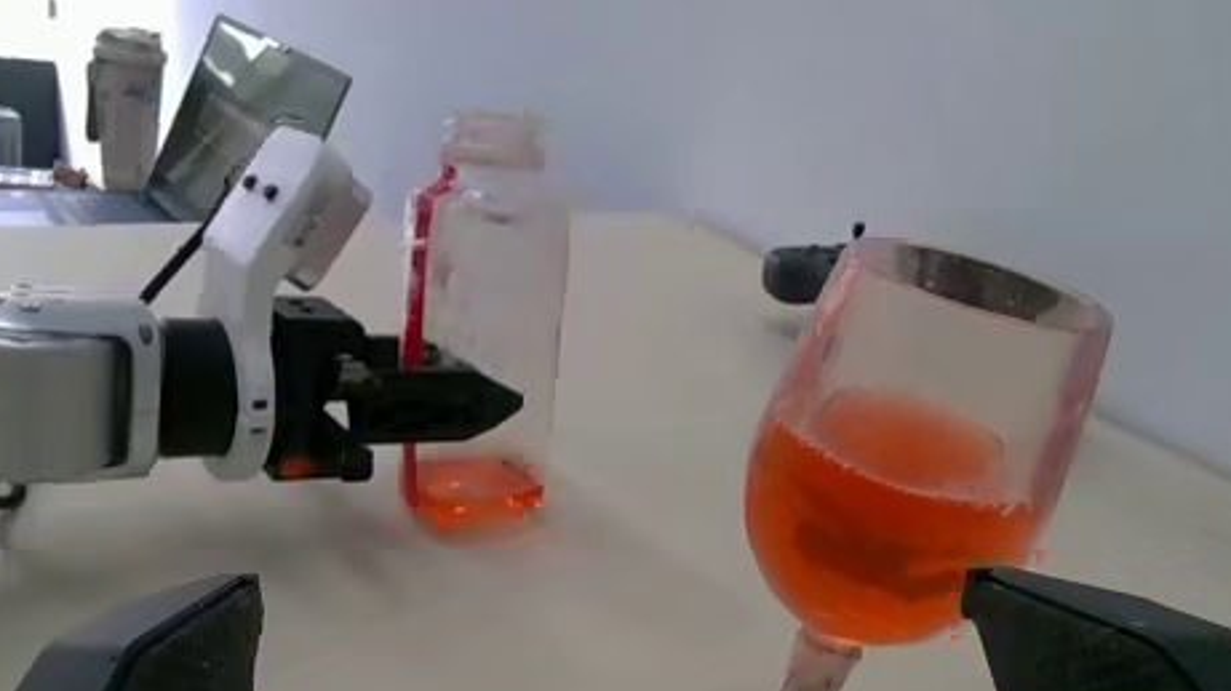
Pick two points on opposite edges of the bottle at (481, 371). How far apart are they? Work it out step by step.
Actual span: about 16.2 cm
Opposite edges: (475, 528), (493, 112)
Apparent span = sqrt((493 - 475)^2 + (528 - 112)^2) = 416 px
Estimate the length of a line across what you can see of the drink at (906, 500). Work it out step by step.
Actual span: about 5.7 cm
Opposite edges: (763, 572), (1002, 452)
Apparent span = sqrt((1002 - 763)^2 + (572 - 452)^2) = 267 px
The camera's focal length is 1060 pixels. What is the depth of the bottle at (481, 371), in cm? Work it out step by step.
Distance = focal length * actual span / apparent span = 1060 * 16.2 / 416 = 41.3 cm
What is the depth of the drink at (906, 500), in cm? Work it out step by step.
Distance = focal length * actual span / apparent span = 1060 * 5.7 / 267 = 22.6 cm
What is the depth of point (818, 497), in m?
0.223
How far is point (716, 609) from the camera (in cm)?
41.5
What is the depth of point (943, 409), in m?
0.211
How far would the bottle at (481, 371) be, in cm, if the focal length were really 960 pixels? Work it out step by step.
Distance = focal length * actual span / apparent span = 960 * 16.2 / 416 = 37.4 cm
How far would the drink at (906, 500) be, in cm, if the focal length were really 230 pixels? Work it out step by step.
Distance = focal length * actual span / apparent span = 230 * 5.7 / 267 = 4.9 cm
